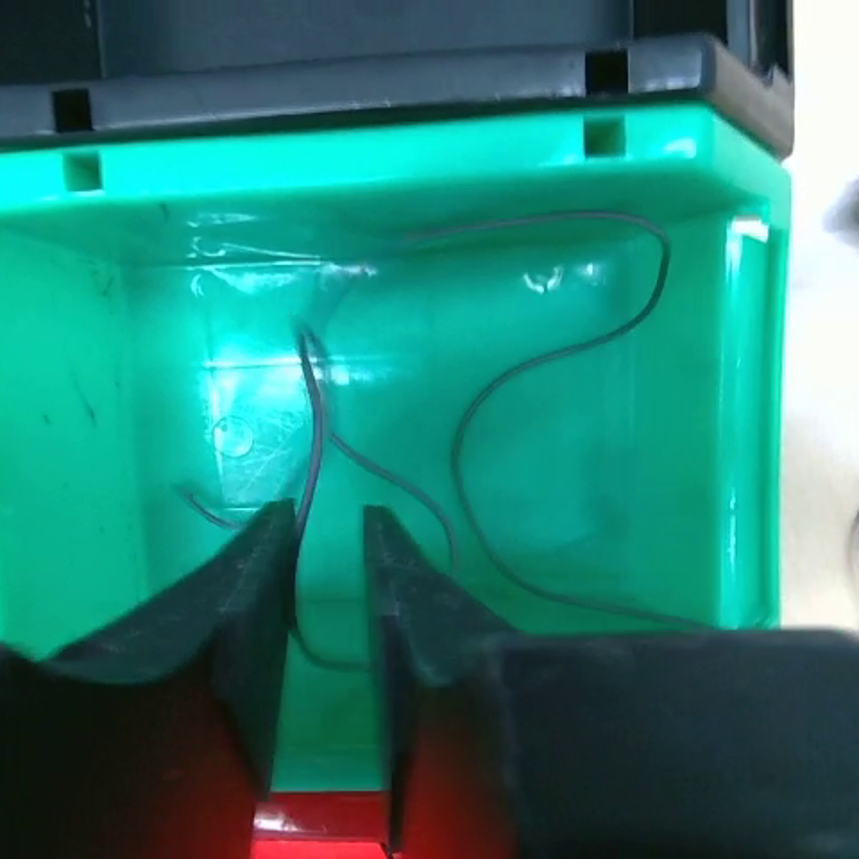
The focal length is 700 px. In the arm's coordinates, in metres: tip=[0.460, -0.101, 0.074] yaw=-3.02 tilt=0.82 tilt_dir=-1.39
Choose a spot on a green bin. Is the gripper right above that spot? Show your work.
Green bin: at (8, 360)
Going straight down, the gripper lands at: (347, 482)
Error right in the picture ≈ -0.062 m
Error up in the picture ≈ 0.033 m
Picture right, in the arm's axes = (cos(yaw), sin(yaw)) = (cos(-3.02), sin(-3.02)) = (-0.993, -0.121)
Picture up, in the arm's axes = (-sin(yaw), cos(yaw)) = (0.121, -0.993)
Move = error right × picture right + error up × picture up = -0.062 × (-0.993, -0.121) + 0.033 × (0.121, -0.993) = (0.066, -0.025) m
New position = tip + move = (0.460, -0.101) + (0.066, -0.025) = (0.526, -0.126) m
Distance to move = √(0.066² + (-0.025)²) = 0.071 m
Lined up (within 0.02 m)? 0.071 ≥ 0.02, so no
